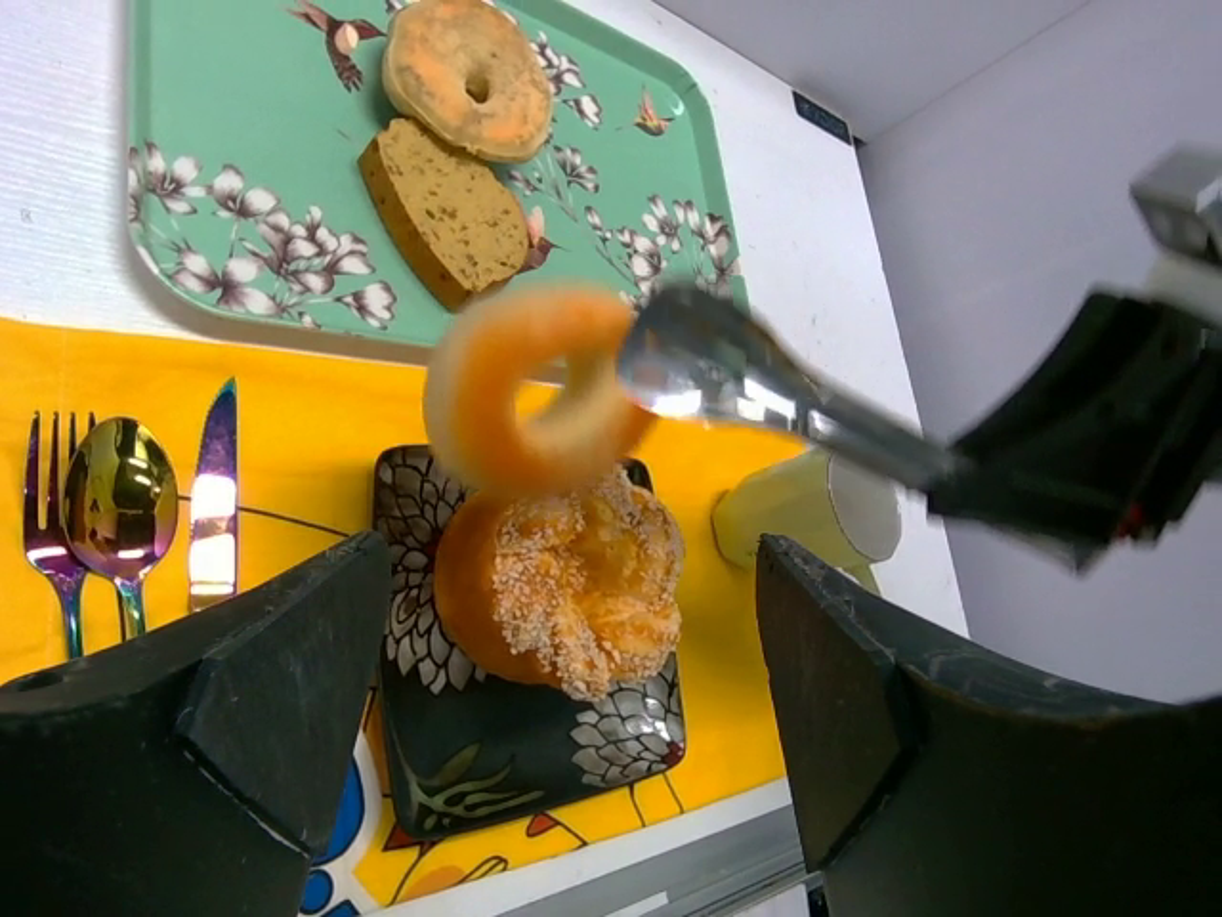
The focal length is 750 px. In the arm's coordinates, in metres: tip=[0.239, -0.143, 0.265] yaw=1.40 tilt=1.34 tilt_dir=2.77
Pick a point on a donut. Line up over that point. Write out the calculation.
Donut: at (516, 333)
Going straight down, the gripper lands at: (222, 664)
Offset right in the picture ≈ 0.032 m
Offset up in the picture ≈ 0.099 m
Picture right, in the arm's axes = (cos(yaw), sin(yaw)) = (cos(1.40), sin(1.40)) = (0.170, 0.985)
Picture up, in the arm's axes = (-sin(yaw), cos(yaw)) = (-0.985, 0.170)
Move = offset right * picture right + offset up * picture up = 0.032 * (0.170, 0.985) + 0.099 * (-0.985, 0.170) = (-0.092, 0.048) m
Goal = tip + move = (0.239, -0.143) + (-0.092, 0.048) = (0.147, -0.095) m
Length of the move = sqrt((-0.092)^2 + 0.048^2) = 0.104 m
Lined up before the move (within 0.02 m)? 0.104 >= 0.02, so no
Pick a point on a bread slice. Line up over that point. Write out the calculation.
Bread slice: at (455, 224)
Going straight down, the gripper lands at: (222, 664)
Offset right in the picture ≈ 0.073 m
Offset up in the picture ≈ 0.257 m
Picture right, in the arm's axes = (cos(yaw), sin(yaw)) = (cos(1.40), sin(1.40)) = (0.170, 0.985)
Picture up, in the arm's axes = (-sin(yaw), cos(yaw)) = (-0.985, 0.170)
Move = offset right * picture right + offset up * picture up = 0.073 * (0.170, 0.985) + 0.257 * (-0.985, 0.170) = (-0.241, 0.116) m
Goal = tip + move = (0.239, -0.143) + (-0.241, 0.116) = (-0.002, -0.027) m
Length of the move = sqrt((-0.241)^2 + 0.116^2) = 0.267 m
Lined up before the move (within 0.02 m)? 0.267 >= 0.02, so no
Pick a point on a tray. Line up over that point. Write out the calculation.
Tray: at (252, 218)
Going straight down, the gripper lands at: (222, 664)
Offset right in the picture ≈ -0.029 m (measured in the arm's xy plane; from this camera angle, the point appears right of the landing spot)
Offset up in the picture ≈ 0.224 m
Picture right, in the arm's axes = (cos(yaw), sin(yaw)) = (cos(1.40), sin(1.40)) = (0.170, 0.985)
Picture up, in the arm's axes = (-sin(yaw), cos(yaw)) = (-0.985, 0.170)
Move = offset right * picture right + offset up * picture up = -0.029 * (0.170, 0.985) + 0.224 * (-0.985, 0.170) = (-0.226, 0.010) m
Goal = tip + move = (0.239, -0.143) + (-0.226, 0.010) = (0.013, -0.133) m
Length of the move = sqrt((-0.226)^2 + 0.010^2) = 0.226 m
Lined up before the move (within 0.02 m)? 0.226 >= 0.02, so no
